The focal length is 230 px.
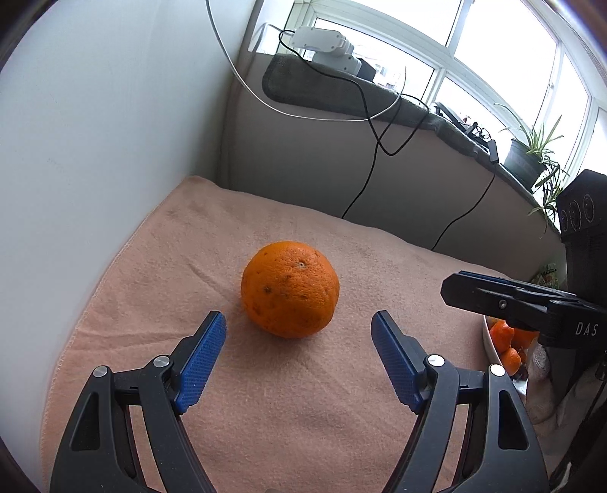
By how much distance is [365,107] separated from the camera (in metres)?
0.29

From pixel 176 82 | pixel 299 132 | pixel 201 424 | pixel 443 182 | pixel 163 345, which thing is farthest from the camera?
pixel 443 182

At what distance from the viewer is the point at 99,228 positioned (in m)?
0.13

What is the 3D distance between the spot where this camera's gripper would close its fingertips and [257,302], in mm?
31

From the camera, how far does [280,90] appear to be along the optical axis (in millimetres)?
307

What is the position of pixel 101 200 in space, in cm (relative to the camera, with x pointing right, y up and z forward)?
(-14.3, 3.7, 12.0)

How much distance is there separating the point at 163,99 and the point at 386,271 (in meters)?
0.29

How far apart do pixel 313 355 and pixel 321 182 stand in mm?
326

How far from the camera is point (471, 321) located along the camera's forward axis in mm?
238

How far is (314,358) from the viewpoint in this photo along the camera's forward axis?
16.2cm

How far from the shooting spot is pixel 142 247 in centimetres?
17.7

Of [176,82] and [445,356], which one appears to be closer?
[176,82]

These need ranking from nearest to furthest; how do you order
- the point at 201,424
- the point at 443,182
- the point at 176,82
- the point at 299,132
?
the point at 201,424 → the point at 176,82 → the point at 299,132 → the point at 443,182

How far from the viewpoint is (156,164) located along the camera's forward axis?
0.19 m

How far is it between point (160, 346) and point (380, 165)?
1.353 ft

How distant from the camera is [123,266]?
6.10 inches

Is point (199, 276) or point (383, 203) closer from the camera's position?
point (199, 276)

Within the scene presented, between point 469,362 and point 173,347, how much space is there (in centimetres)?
29.2

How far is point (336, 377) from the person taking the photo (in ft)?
0.51

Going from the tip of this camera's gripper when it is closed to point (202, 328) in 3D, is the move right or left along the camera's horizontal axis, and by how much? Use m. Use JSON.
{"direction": "left", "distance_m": 0.043}

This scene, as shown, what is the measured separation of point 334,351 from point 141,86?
0.26 meters

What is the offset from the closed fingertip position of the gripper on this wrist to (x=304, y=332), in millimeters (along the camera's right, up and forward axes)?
(4, -19, 20)

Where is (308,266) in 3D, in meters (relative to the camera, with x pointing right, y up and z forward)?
(0.006, -0.010, 0.158)

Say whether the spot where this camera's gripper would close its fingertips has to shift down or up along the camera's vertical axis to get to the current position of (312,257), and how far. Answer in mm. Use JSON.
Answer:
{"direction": "up", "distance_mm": 31}

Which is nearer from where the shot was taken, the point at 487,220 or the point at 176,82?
the point at 176,82

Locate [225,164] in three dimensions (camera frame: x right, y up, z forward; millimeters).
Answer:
(-141, 167, 408)

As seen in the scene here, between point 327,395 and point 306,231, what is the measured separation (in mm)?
179
